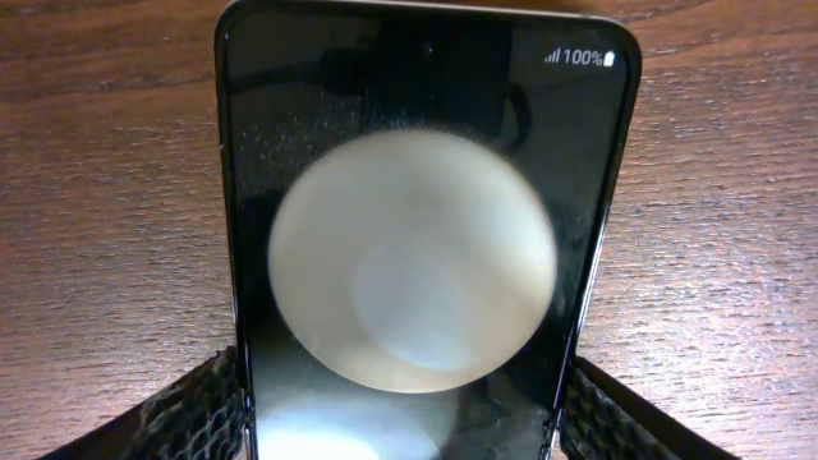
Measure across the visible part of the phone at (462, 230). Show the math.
Real size ~ 7.4 cm
Endpoints: (229, 230), (602, 230)
Size in pixels = 602 - 229 = 373 px
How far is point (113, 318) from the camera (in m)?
0.097
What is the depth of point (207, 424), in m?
0.077
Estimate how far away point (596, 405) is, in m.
0.082
